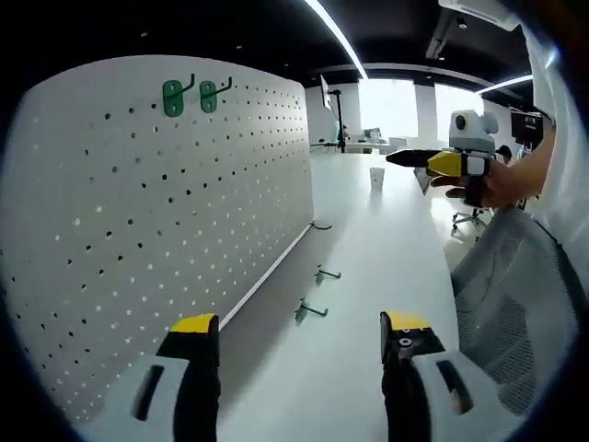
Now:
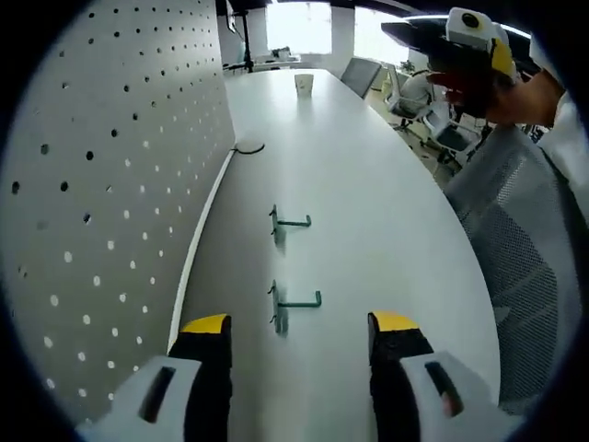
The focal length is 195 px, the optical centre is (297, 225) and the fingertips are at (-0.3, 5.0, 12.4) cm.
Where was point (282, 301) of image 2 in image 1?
[304, 305]
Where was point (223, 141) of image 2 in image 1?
[301, 207]
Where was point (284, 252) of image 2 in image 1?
[318, 287]
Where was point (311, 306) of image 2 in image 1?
[319, 313]
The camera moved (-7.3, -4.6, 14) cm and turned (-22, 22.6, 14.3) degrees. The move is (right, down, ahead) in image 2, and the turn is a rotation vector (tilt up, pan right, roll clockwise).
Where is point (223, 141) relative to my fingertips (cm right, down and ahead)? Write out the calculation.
Same point in image 1: (301, 207)
Lens distortion: too large to triangulate
Depth: about 27.7 cm
Right of the camera: about -12.0 cm
Down from the camera: about -13.5 cm
Offset = (right, down, depth) - fingertips = (-12.0, -13.5, 27.7) - (-0.3, 5.0, 12.4) = (-11.7, -18.5, 15.3) cm
Between the fingers? no
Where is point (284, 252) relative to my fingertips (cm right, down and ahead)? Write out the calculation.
Same point in image 1: (318, 287)
Lens distortion: too large to triangulate
Depth: about 19.5 cm
Right of the camera = (x - centre x) * depth / focal length = (284 - 297) * 19.5 / 195 = -1.3 cm
Down from the camera = (y - centre y) * depth / focal length = (252 - 225) * 19.5 / 195 = 2.7 cm
Offset = (right, down, depth) - fingertips = (-1.3, 2.7, 19.5) - (-0.3, 5.0, 12.4) = (-1.0, -2.3, 7.1) cm
Between the fingers? no
